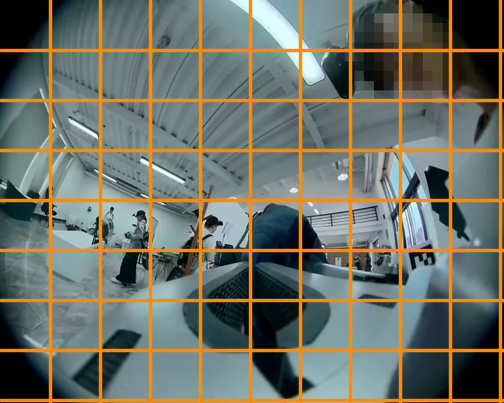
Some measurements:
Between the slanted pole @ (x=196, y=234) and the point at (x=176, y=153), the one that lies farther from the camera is the point at (x=176, y=153).
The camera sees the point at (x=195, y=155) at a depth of 215 cm.
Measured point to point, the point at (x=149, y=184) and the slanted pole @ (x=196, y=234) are 515 cm apart.
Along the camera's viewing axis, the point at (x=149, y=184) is 404 cm out.
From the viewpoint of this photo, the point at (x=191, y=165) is 266 cm away.
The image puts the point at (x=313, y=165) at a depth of 176 cm.
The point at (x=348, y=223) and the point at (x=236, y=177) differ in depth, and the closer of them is the point at (x=236, y=177).
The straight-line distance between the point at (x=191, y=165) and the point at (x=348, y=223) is 800 cm.
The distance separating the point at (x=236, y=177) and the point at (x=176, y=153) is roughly 150 cm.
